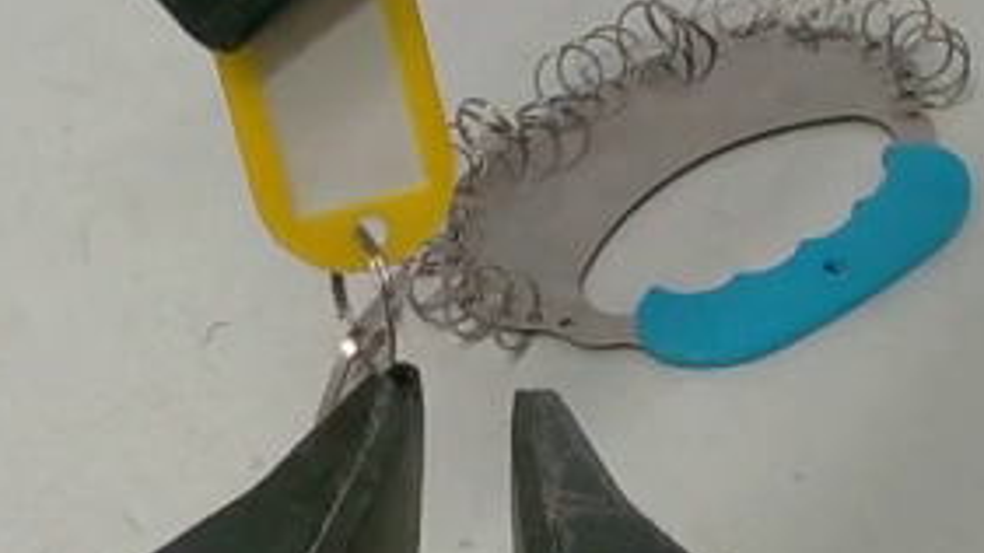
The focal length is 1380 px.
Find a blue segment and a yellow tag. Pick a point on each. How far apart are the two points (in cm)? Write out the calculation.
Blue segment: at (737, 323), depth ~ 38.2 cm
Yellow tag: at (400, 218), depth ~ 14.8 cm
Gap in the image plane ~ 7.8 cm
Depth gap = 38.2 - 14.8 = 23.4 cm
Total distance = sqrt(gap in the image plane**2 + depth gap**2) = sqrt(7.8**2 + 23.4**2) = 24.7 cm
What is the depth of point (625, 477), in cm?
35.7
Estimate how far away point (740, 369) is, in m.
0.376
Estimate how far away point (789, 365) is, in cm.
37.5
